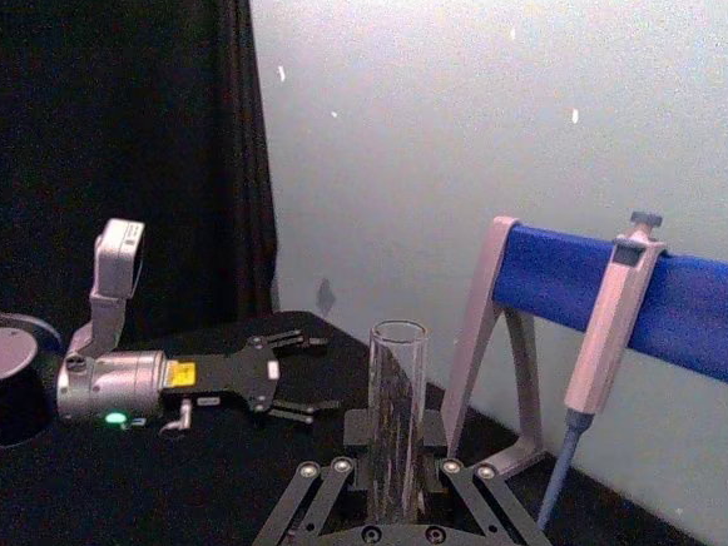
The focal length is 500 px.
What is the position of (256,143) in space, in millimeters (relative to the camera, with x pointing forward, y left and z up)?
(995, 217, 262)

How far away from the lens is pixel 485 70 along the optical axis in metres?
0.540

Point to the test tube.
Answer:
(395,401)

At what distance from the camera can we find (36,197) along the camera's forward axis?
83.1 cm

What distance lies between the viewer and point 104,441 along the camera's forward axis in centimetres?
55.7

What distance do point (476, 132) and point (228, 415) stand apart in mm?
455

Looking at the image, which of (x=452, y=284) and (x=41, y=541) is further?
(x=452, y=284)

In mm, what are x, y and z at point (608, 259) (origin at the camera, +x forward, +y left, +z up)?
(346, -173, 9)

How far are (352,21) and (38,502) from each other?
699 millimetres

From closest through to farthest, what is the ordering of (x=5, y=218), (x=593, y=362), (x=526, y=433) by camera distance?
(x=593, y=362), (x=526, y=433), (x=5, y=218)

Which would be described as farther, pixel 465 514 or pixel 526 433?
pixel 526 433

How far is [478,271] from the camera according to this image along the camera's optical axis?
0.432m

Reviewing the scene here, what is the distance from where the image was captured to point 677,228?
16.03 inches

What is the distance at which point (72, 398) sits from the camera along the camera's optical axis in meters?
0.388

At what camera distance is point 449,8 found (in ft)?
1.857

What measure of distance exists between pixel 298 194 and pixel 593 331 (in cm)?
70.4

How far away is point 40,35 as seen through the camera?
78.8cm

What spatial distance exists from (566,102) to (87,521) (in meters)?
0.588
